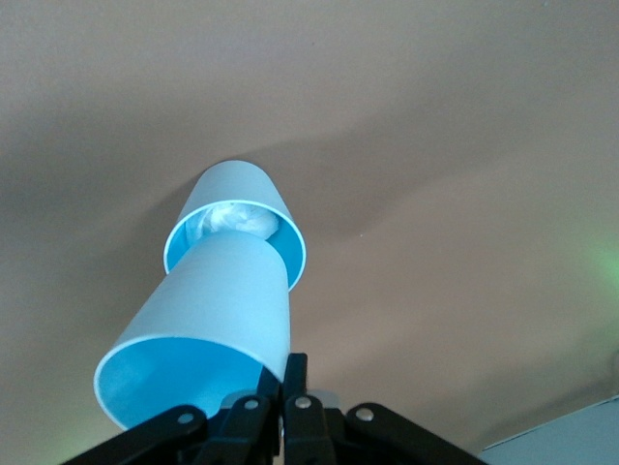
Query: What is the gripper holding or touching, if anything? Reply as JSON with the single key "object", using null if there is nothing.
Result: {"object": "cup"}
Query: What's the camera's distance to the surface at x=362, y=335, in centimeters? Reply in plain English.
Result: The surface at x=362, y=335 sits 38.3 cm from the camera.
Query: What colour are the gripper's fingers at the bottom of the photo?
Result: Black
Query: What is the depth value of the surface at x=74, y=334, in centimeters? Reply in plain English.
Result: The surface at x=74, y=334 appears at a camera distance of 31.3 cm.
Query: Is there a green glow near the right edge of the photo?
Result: Yes, there is.
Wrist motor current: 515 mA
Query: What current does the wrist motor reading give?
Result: The wrist motor current is 515 mA.
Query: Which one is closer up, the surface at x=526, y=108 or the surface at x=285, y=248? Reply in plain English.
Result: From the camera's viewpoint, the closer of the surface at x=526, y=108 and the surface at x=285, y=248 is the surface at x=285, y=248.
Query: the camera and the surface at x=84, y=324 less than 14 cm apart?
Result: No.
